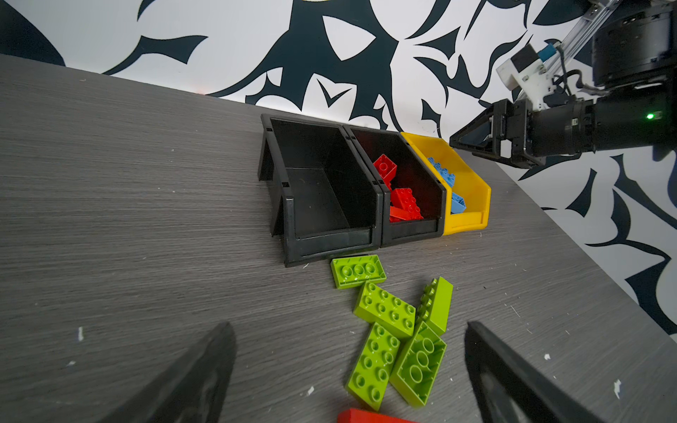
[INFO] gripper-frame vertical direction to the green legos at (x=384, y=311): down
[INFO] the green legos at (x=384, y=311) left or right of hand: right
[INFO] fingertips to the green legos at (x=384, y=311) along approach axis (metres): 0.115
